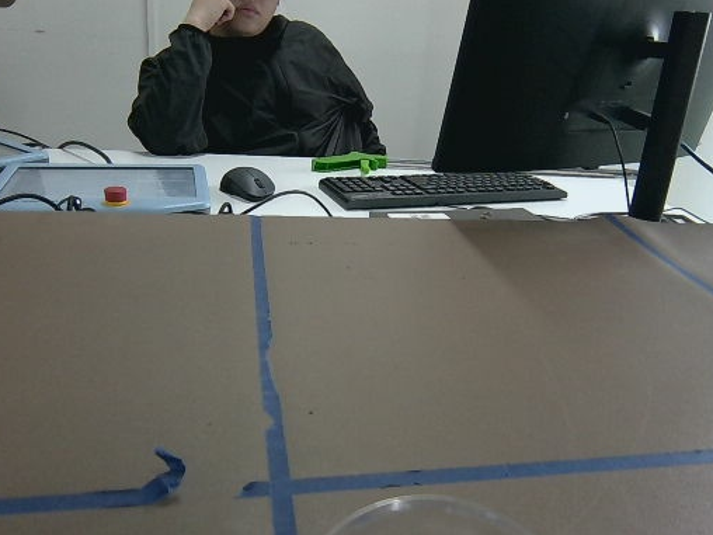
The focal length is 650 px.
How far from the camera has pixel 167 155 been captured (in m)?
1.274

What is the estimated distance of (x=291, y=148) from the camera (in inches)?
55.45

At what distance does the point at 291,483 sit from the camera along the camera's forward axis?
12.17 inches

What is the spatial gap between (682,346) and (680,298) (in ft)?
0.313

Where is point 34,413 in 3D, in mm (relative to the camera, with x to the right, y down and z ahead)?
(-169, 77, 343)

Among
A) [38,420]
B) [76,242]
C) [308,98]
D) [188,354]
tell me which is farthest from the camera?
[308,98]

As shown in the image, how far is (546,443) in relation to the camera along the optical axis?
1.160ft

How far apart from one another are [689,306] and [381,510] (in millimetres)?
373

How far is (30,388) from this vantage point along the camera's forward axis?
0.363 m

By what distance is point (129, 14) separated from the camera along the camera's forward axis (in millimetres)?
2294

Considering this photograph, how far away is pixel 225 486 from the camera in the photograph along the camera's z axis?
11.96 inches

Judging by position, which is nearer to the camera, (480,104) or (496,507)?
(496,507)

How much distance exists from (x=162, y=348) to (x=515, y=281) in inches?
11.98

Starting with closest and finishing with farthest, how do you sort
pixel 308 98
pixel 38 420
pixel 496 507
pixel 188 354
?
1. pixel 496 507
2. pixel 38 420
3. pixel 188 354
4. pixel 308 98

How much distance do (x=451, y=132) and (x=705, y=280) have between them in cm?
30.5

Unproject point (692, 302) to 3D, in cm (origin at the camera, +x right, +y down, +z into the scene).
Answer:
(28.9, 3.0, 55.2)

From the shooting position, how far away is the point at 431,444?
34.5cm

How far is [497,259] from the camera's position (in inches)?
24.01

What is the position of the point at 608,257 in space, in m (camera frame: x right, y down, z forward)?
(0.250, -0.010, 0.639)

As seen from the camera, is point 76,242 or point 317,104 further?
point 317,104

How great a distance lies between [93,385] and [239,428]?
0.093 m

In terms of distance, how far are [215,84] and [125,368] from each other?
44.27 inches

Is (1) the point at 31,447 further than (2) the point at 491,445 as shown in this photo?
No
